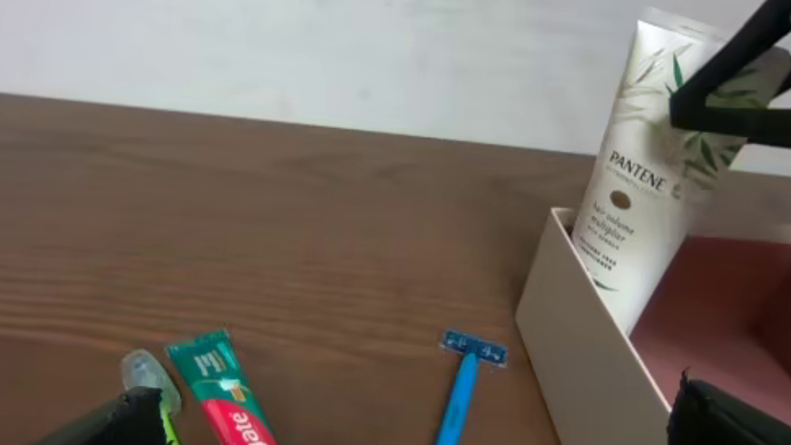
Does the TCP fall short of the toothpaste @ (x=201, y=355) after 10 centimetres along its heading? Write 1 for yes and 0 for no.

1

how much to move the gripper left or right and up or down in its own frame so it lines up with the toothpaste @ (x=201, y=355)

left by 11.3 centimetres and down by 12.0 centimetres

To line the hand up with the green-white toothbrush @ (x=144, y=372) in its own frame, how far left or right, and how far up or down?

left by 12.9 centimetres and down by 10.8 centimetres

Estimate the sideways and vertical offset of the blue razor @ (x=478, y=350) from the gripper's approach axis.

right by 4.4 centimetres and down by 14.5 centimetres

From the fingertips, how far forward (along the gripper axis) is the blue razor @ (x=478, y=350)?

approximately 19.3 centimetres

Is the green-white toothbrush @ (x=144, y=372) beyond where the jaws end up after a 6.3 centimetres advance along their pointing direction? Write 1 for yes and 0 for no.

1

